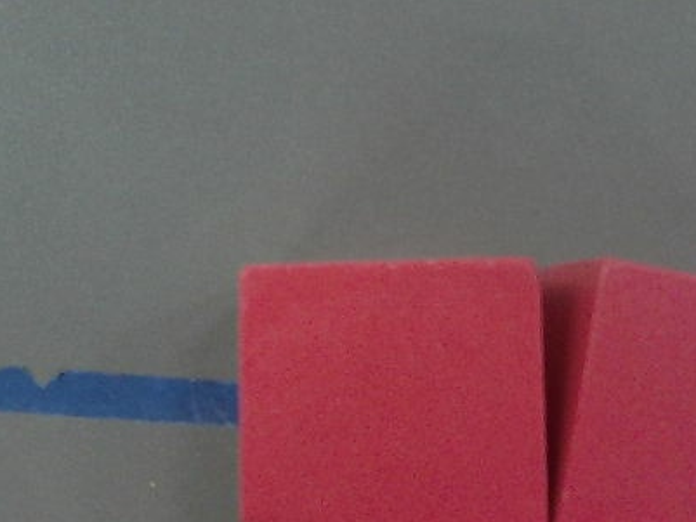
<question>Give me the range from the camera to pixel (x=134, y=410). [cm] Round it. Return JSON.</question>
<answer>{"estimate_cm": 18}</answer>
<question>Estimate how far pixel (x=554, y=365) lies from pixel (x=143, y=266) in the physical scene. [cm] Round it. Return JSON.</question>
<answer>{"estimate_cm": 9}</answer>
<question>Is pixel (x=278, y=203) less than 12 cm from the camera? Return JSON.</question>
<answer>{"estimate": false}</answer>
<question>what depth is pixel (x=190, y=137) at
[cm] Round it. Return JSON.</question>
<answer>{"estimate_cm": 18}</answer>
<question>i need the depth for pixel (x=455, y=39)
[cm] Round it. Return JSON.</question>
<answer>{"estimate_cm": 18}</answer>
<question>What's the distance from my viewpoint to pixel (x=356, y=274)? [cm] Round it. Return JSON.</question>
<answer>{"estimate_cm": 13}</answer>
